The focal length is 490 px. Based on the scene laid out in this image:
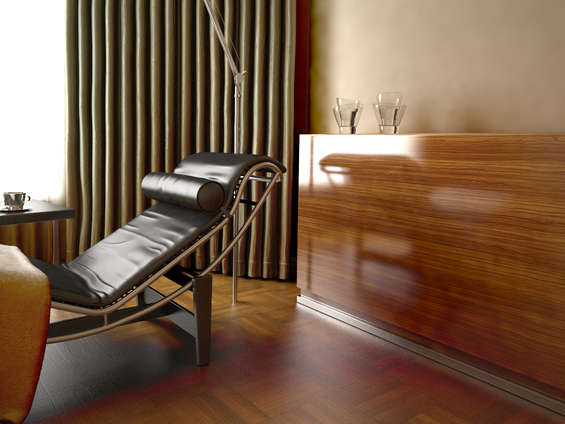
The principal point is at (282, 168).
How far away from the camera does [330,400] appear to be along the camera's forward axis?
162cm

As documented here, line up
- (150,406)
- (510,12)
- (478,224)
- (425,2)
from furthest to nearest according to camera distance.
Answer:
1. (425,2)
2. (510,12)
3. (478,224)
4. (150,406)

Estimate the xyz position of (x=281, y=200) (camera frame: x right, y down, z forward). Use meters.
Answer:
(-0.01, 0.20, 2.99)

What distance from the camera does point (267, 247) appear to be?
2979mm

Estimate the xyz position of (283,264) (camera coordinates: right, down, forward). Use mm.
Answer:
(5, 588, 2965)

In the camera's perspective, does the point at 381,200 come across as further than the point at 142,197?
No

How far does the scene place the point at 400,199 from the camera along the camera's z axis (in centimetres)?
203

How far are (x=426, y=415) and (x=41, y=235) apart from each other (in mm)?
2672

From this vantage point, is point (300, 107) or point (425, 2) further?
point (300, 107)

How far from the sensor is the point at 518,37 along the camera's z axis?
6.79 feet

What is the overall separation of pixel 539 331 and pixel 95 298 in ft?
4.83

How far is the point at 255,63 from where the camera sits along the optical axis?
3.00 meters

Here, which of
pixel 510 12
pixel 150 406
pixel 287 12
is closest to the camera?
pixel 150 406

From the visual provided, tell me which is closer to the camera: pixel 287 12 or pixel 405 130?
pixel 405 130

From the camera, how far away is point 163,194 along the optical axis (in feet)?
6.81

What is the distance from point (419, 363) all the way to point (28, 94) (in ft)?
9.04

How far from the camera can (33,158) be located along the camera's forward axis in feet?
10.2

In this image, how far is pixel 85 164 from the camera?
3.16m

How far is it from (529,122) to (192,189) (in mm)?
1418

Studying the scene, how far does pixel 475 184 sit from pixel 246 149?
156 cm

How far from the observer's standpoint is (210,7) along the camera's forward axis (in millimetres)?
2390

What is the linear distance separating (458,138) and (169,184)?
117 cm

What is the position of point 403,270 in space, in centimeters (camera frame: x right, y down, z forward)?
(50, 42, 203)
